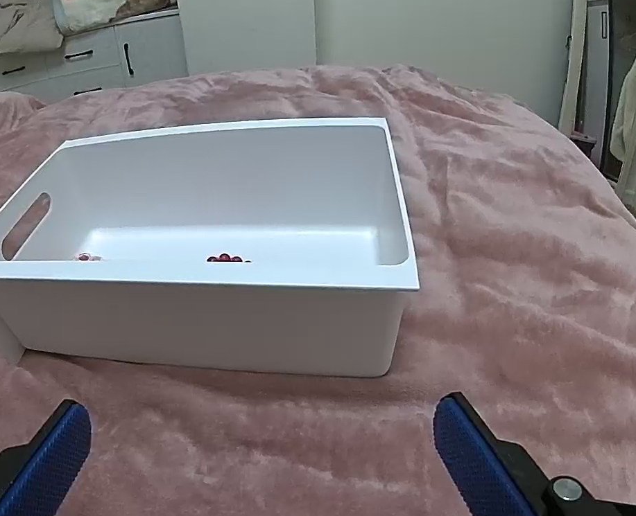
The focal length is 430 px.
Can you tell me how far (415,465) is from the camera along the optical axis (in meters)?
0.208

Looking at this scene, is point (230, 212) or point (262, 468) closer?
point (262, 468)

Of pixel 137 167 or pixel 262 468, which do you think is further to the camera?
pixel 137 167

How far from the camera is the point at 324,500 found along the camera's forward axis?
19.4cm

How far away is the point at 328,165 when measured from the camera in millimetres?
333

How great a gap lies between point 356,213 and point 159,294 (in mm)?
198

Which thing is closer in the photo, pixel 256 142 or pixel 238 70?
pixel 256 142

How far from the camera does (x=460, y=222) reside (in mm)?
361

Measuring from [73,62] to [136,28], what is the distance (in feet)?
1.053

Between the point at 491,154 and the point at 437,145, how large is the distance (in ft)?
0.208

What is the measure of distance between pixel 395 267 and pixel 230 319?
0.091m

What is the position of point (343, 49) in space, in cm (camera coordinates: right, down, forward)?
(9.0, -61.6, 115.7)

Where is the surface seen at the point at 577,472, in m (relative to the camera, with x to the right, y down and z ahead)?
(0.149, 0.114, 0.183)

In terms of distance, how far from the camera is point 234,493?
0.650 feet

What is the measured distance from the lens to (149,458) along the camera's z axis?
215 mm

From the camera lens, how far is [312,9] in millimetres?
1030

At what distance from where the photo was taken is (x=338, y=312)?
0.212 meters

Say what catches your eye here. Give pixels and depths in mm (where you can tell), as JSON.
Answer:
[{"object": "pale beaded bracelet", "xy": [86, 255]}, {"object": "white plastic bin", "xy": [207, 322], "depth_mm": 225}, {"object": "red bead bracelet", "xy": [227, 258]}]
